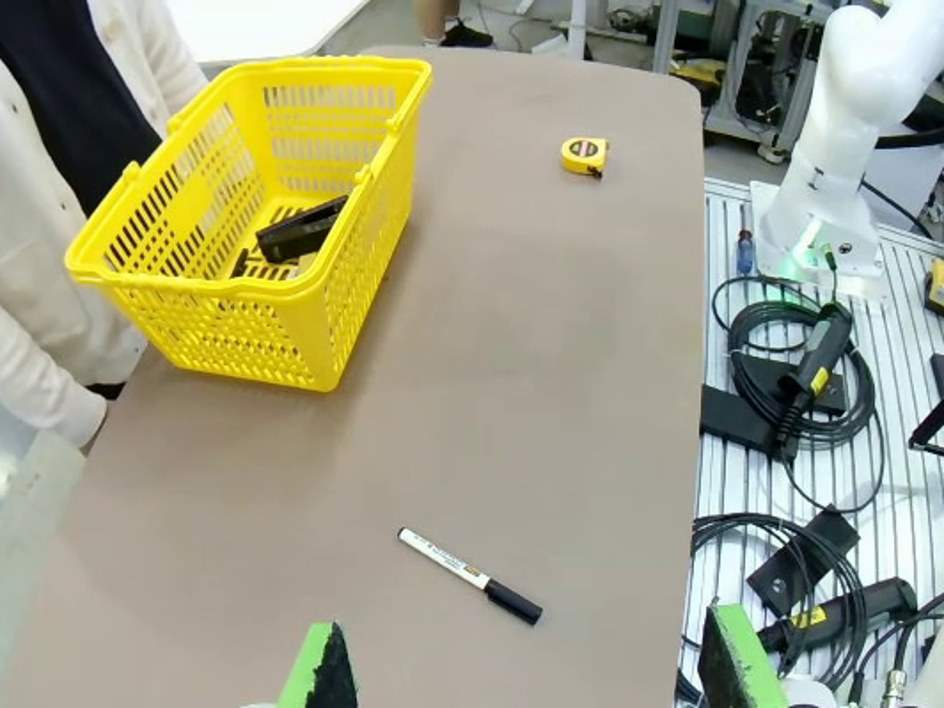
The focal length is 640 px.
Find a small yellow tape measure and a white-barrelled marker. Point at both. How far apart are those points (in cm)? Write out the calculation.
Small yellow tape measure: pixel (582, 155), depth ≈ 78.1 cm
White-barrelled marker: pixel (508, 598), depth ≈ 50.2 cm
Gap across the image ≈ 50.3 cm
Depth gap = 78.1 − 50.2 = 27.9 cm
Distance = √(gap across the image² + depth gap²) = √(50.3² + 27.9²) = 57.5 cm
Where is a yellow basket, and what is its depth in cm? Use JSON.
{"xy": [283, 137], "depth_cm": 68.4}
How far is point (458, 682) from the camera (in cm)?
47.6
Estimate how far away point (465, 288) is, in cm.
68.3
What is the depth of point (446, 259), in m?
0.707
